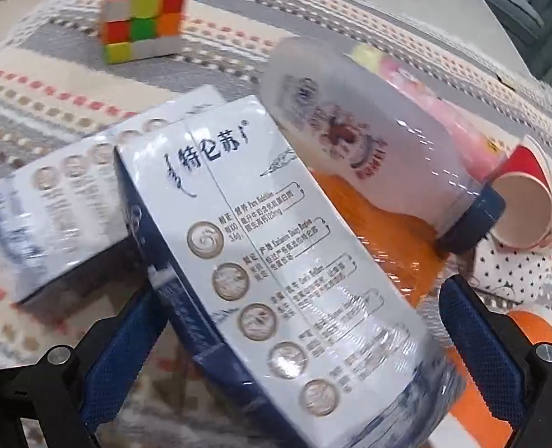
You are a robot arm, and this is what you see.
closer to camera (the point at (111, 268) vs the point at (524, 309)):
the point at (111, 268)
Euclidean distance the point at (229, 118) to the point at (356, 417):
9.8cm
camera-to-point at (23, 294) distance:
9.8cm
